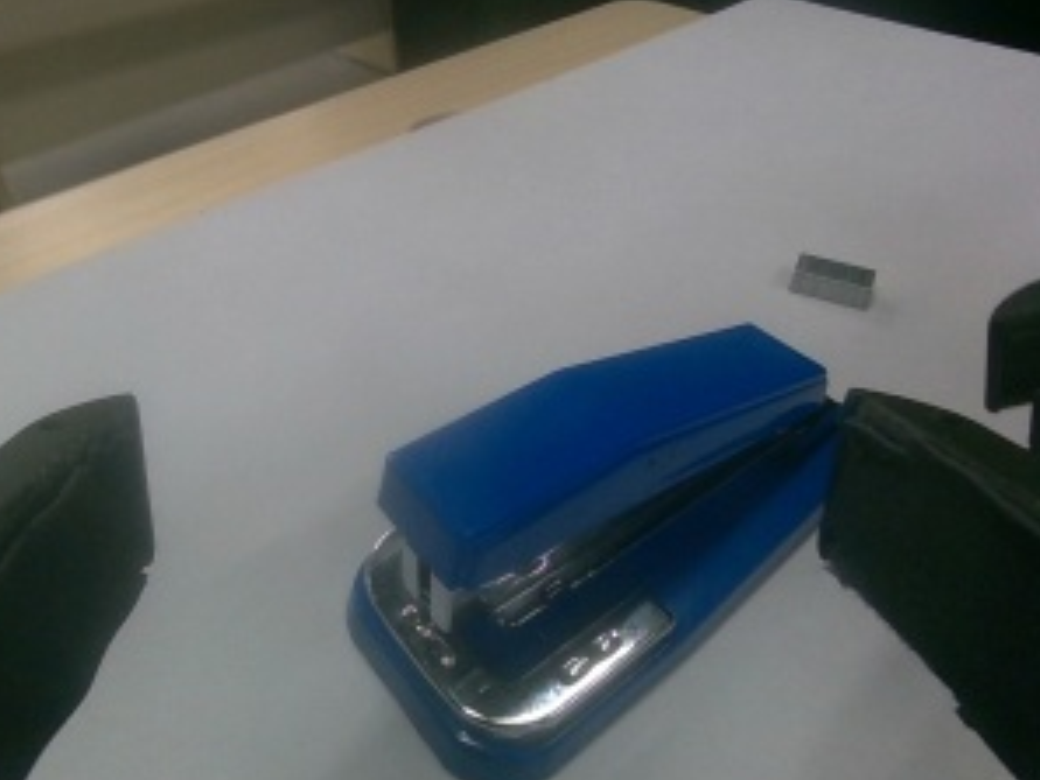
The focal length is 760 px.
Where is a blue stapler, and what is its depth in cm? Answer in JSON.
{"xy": [604, 505], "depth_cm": 13.6}
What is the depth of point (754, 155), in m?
0.322
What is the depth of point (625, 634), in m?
0.149
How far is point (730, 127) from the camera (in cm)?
34.1
